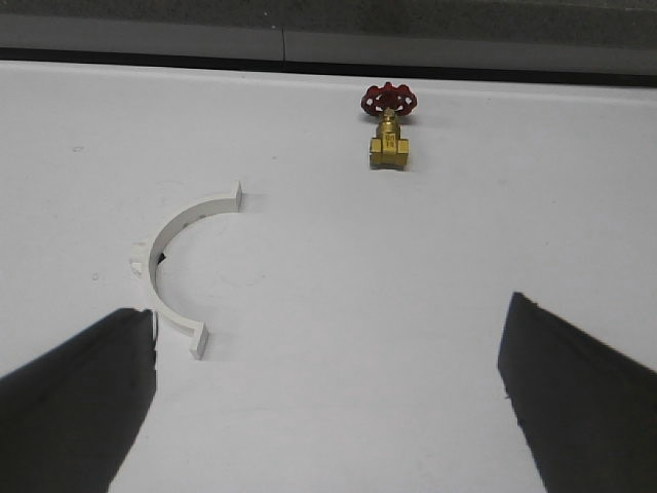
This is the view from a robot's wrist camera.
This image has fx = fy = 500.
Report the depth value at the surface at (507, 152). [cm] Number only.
48.3
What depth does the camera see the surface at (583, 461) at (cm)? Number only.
7.7
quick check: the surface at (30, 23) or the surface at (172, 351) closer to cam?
surface at (172, 351)
